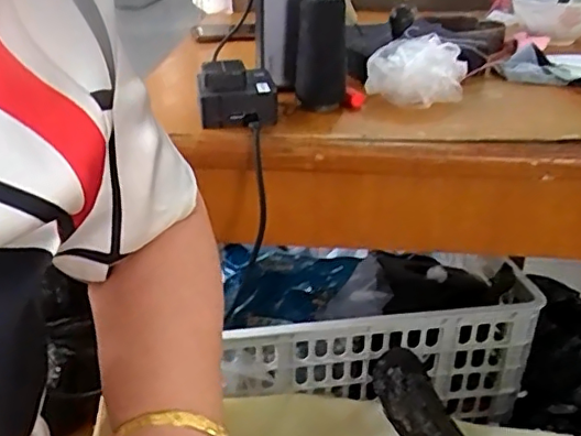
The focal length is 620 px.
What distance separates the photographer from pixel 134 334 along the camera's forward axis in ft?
1.021

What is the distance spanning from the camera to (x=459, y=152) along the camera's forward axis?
0.545 meters

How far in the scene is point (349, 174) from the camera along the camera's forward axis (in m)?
0.564

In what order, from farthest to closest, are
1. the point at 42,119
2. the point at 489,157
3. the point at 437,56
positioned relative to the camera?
the point at 437,56, the point at 489,157, the point at 42,119

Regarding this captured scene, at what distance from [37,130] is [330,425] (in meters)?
0.744

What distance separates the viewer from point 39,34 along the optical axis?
0.743ft

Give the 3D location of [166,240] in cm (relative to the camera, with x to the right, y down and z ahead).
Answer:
(-6.9, 1.3, 34.3)

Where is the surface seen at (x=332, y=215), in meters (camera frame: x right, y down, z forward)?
(0.039, -0.003, 0.582)

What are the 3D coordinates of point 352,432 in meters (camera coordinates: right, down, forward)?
(0.084, 0.294, 0.870)

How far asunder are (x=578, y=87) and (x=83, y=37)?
1.893 feet

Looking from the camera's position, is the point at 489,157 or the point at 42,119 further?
the point at 489,157

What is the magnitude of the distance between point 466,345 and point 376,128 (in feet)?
1.404

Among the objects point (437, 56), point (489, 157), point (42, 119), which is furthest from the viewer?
point (437, 56)

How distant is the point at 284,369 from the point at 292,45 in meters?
0.431

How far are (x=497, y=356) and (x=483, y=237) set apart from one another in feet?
1.235

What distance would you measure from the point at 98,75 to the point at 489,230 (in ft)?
1.418

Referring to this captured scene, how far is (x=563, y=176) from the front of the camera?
53.7 cm

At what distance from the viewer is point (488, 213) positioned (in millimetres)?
573

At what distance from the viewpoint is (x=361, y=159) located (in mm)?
558

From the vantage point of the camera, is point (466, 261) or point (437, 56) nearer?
point (437, 56)

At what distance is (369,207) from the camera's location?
58.0 cm

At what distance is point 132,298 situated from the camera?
1.065 ft

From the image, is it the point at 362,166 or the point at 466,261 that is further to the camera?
the point at 466,261
